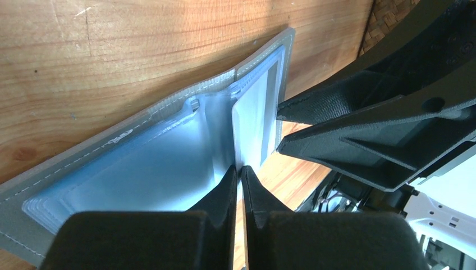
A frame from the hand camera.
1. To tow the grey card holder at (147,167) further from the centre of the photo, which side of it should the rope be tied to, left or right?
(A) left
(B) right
A
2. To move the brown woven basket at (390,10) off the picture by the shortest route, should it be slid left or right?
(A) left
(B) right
B
